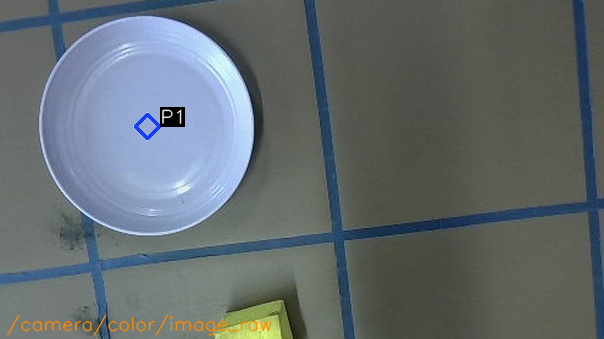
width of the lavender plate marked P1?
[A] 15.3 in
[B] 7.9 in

[B]

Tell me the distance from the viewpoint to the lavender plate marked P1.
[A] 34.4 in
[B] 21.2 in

[B]

